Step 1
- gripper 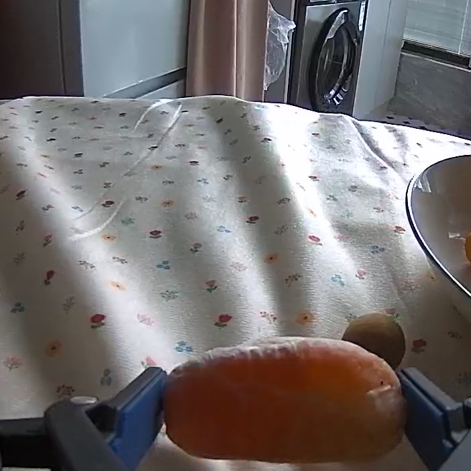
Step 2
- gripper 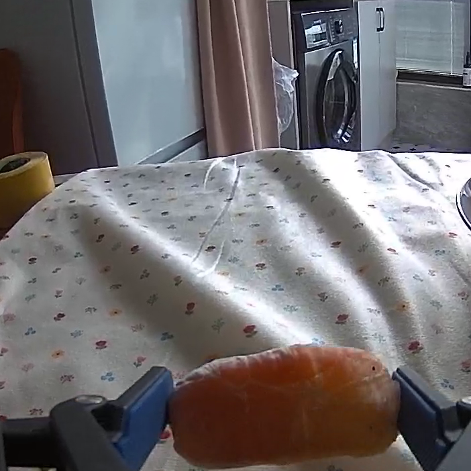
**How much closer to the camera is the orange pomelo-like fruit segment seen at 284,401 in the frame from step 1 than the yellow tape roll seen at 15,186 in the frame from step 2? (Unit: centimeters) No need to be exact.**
29cm

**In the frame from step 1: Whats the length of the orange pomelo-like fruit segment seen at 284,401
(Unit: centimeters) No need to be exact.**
7cm

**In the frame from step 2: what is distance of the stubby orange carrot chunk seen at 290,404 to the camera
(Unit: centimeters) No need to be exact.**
13cm

